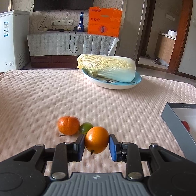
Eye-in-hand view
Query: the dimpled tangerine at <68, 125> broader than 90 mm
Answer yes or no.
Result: No
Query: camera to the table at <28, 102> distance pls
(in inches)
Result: 11.3 in
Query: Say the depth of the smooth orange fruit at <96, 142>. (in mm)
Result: 129 mm
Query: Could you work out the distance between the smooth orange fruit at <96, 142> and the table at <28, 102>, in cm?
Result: 23.5 cm
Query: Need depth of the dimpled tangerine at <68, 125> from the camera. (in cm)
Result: 21.0 cm
